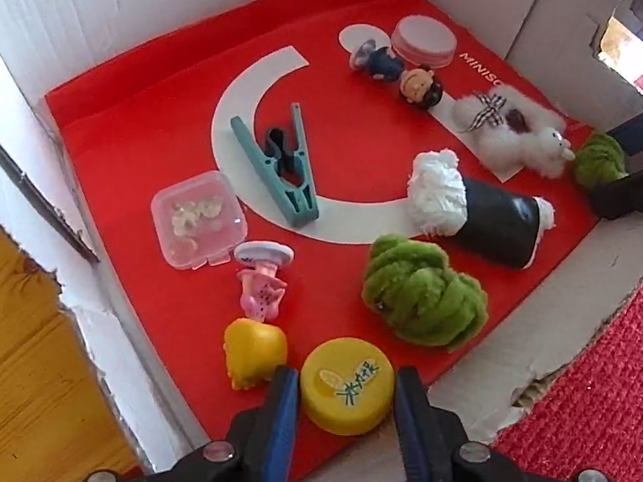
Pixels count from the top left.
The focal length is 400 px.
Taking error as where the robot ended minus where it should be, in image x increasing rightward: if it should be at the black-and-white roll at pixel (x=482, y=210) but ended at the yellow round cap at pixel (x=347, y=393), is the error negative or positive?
Negative.
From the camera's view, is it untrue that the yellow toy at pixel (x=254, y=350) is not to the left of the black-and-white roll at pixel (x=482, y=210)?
Yes.
